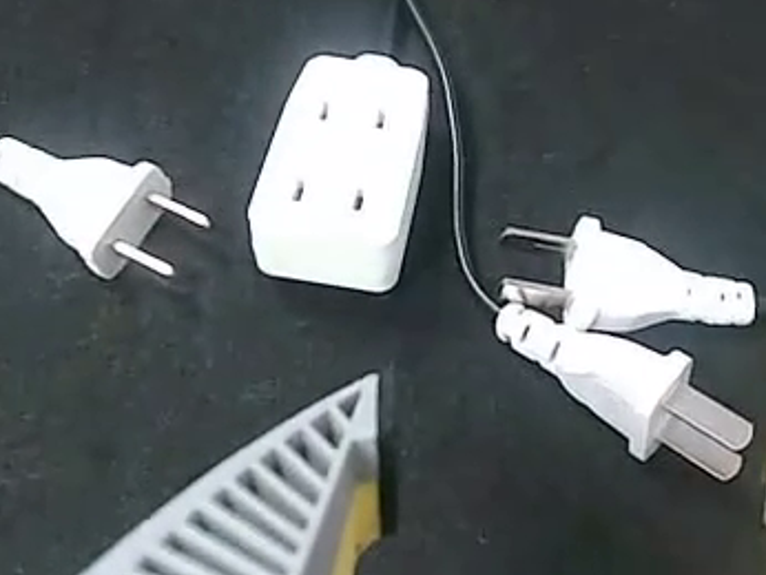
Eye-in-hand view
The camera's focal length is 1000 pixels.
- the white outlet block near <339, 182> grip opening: 3.0 cm
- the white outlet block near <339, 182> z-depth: 19.7 cm
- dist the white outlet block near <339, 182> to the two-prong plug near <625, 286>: 6.0 cm
